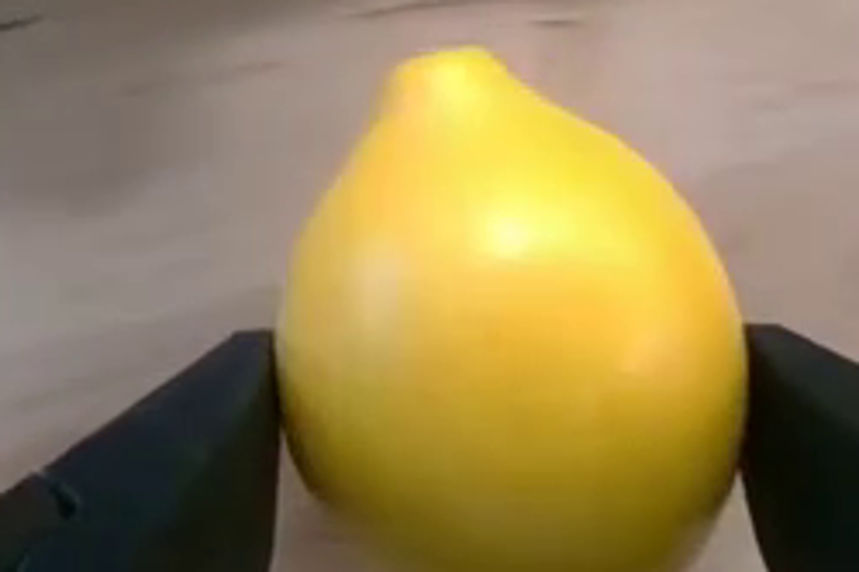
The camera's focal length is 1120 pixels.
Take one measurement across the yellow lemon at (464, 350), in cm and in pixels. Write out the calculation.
True size ~ 4.2 cm
Opposite edges: (294, 254), (726, 500)
Size in pixels = sqrt((726 - 294)**2 + (500 - 254)**2) = 497 px
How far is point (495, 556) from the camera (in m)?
0.09
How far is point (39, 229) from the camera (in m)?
0.12
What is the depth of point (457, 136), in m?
0.09
